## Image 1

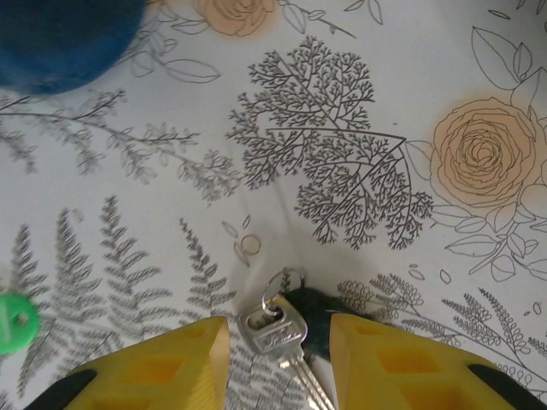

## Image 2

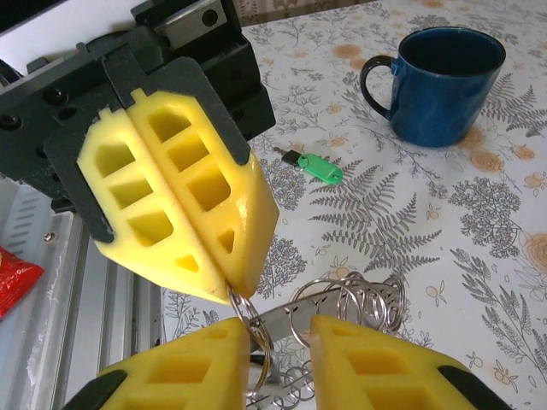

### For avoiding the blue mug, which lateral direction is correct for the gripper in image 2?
left

